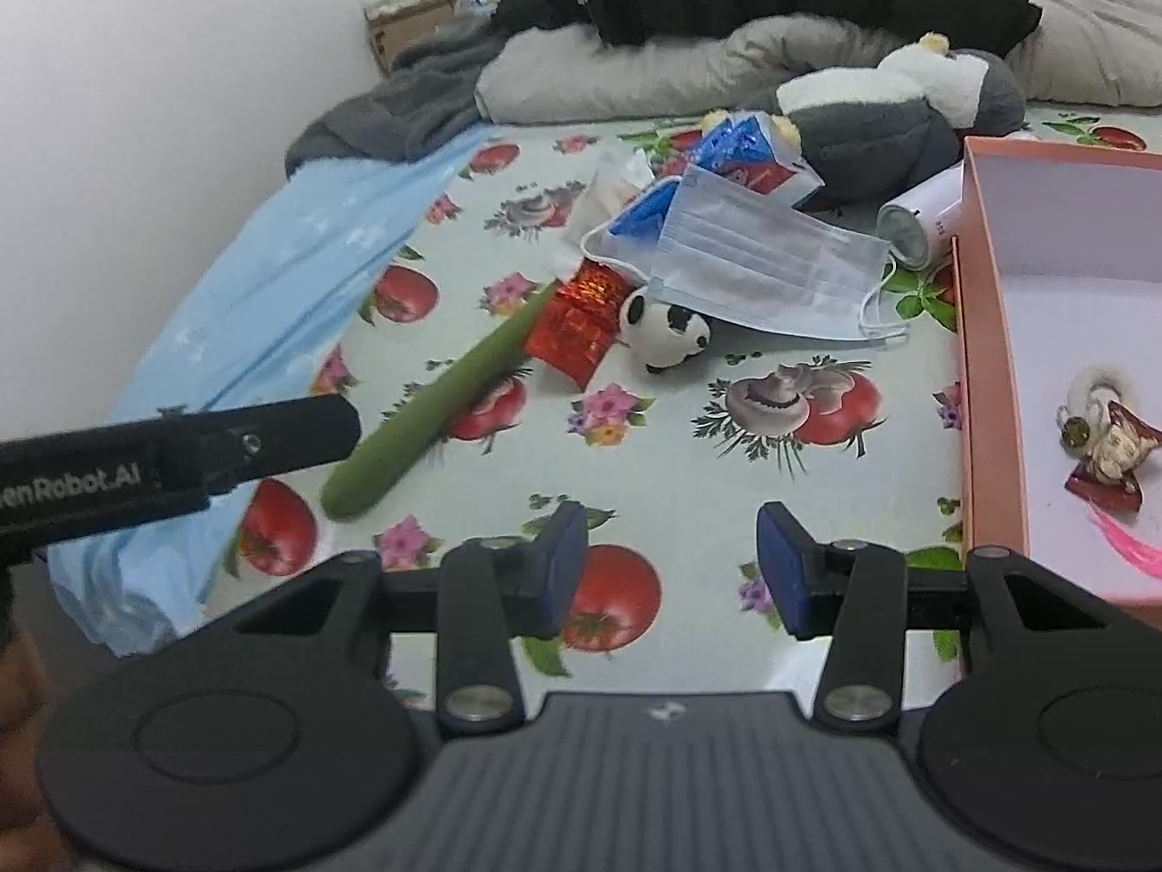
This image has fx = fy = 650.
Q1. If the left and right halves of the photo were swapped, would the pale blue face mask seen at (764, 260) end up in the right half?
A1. No

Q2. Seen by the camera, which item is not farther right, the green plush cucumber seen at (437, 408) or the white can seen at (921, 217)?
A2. The green plush cucumber

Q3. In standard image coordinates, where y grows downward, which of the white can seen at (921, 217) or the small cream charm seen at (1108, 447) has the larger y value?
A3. The small cream charm

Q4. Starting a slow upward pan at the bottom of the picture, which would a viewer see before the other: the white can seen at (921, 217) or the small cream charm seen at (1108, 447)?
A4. The small cream charm

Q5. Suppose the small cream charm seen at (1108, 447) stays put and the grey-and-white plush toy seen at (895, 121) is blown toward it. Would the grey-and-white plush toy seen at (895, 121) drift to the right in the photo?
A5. Yes

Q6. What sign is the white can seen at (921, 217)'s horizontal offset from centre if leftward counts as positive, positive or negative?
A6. Negative

